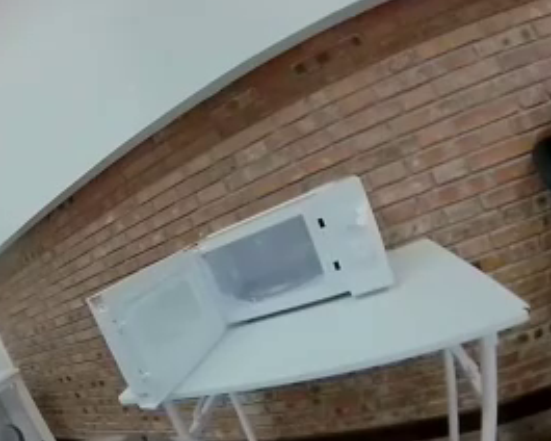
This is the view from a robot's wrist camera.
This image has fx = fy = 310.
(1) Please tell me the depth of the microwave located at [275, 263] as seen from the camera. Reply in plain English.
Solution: The distance from the camera to the microwave located at [275, 263] is 911 millimetres.
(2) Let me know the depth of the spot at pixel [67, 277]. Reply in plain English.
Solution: The spot at pixel [67, 277] sits 1354 millimetres from the camera.
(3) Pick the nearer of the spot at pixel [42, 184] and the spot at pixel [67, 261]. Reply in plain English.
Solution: Looking at the spot at pixel [42, 184] and the spot at pixel [67, 261], what sits nearer the lens is the spot at pixel [42, 184].
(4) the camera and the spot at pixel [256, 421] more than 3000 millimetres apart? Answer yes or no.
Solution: no
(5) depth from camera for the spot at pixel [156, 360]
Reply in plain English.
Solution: The spot at pixel [156, 360] lies at roughly 538 millimetres from the camera.
